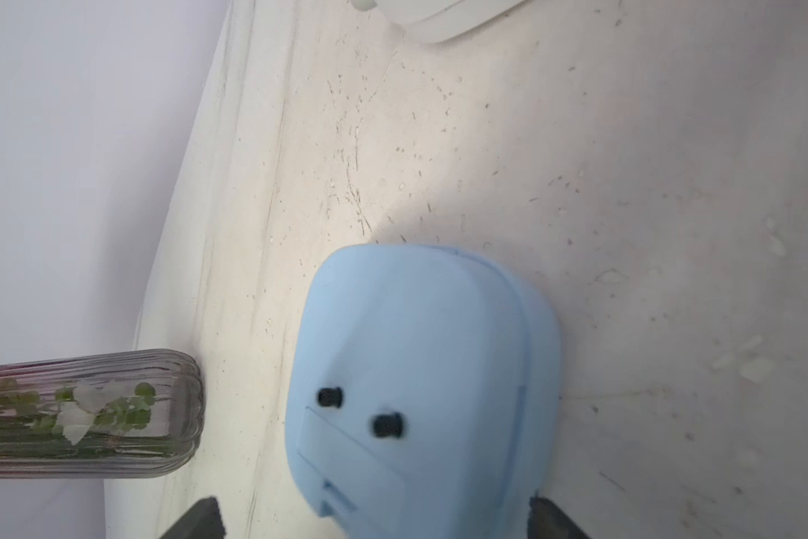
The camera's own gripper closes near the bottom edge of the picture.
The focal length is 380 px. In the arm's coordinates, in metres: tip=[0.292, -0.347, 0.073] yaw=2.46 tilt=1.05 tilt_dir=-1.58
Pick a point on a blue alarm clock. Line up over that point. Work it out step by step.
Blue alarm clock: at (419, 410)
Spot straight below the gripper: (405, 515)
Gap right in the picture ≈ 0.007 m
Gap up in the picture ≈ 0.025 m
Picture right, in the arm's axes = (cos(yaw), sin(yaw)) = (cos(2.46), sin(2.46)) = (-0.777, 0.630)
Picture up, in the arm's axes = (-sin(yaw), cos(yaw)) = (-0.630, -0.777)
Move = gap right · picture right + gap up · picture up = 0.007 · (-0.777, 0.630) + 0.025 · (-0.630, -0.777) = (-0.021, -0.015) m
Goal = tip + move = (0.292, -0.347) + (-0.021, -0.015) = (0.271, -0.362) m
Distance to move = √((-0.021)² + (-0.015)²) = 0.026 m
Lined up before moving (within 0.02 m)? 0.026 ≥ 0.02, so no
